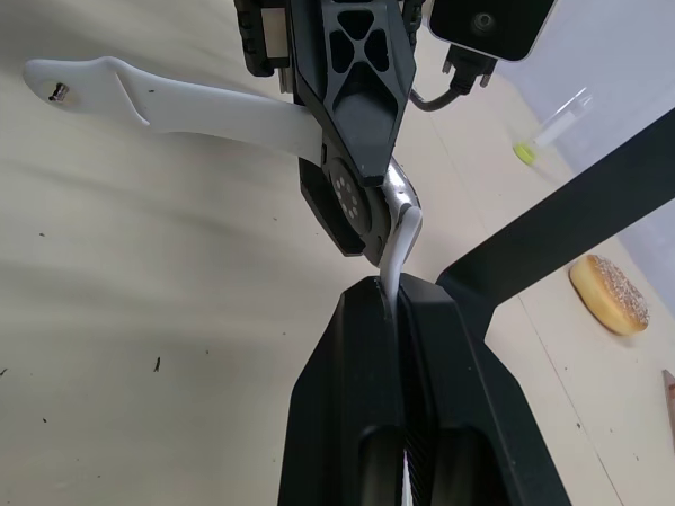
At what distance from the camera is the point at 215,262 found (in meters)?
0.205

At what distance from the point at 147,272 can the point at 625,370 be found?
0.441 meters

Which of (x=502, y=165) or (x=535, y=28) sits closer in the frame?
(x=535, y=28)

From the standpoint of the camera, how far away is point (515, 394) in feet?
0.217

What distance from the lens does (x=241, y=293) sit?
203 millimetres

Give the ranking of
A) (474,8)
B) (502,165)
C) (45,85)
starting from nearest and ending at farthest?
(45,85)
(474,8)
(502,165)

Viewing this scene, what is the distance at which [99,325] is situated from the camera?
6.30 inches

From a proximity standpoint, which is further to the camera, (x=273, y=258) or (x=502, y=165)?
(x=502, y=165)

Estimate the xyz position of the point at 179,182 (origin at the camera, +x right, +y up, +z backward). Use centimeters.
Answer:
(-7.8, 3.5, -21.9)

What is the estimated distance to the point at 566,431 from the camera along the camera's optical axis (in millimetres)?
303

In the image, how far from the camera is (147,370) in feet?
0.528

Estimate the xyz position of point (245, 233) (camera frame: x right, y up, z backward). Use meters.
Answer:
(-0.047, 0.010, -0.225)

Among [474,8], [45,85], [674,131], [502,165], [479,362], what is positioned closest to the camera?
[479,362]

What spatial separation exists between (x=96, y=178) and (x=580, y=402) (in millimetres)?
356

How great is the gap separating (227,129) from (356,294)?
0.177 feet

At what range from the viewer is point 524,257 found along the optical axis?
0.272 meters

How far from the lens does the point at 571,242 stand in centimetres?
25.7

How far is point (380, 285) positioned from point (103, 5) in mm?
281

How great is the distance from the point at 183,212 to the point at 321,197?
106mm

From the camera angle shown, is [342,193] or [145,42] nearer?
[342,193]

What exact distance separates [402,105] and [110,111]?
6.7cm

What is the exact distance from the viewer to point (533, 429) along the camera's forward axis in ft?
0.206

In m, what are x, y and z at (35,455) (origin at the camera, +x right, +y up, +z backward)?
(-0.088, -0.059, -0.130)
